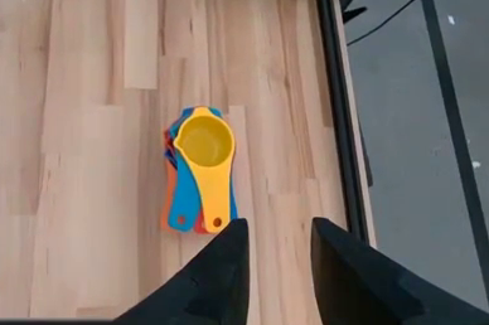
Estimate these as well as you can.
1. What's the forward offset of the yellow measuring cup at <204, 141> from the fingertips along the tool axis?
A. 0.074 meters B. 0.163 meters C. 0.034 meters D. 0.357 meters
D. 0.357 meters
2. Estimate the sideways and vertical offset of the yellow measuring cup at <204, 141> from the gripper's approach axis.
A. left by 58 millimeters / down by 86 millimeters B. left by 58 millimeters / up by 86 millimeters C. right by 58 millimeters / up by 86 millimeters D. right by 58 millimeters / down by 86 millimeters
A. left by 58 millimeters / down by 86 millimeters
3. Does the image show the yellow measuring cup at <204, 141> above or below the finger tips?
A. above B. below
A. above
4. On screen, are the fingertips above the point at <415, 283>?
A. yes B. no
A. yes
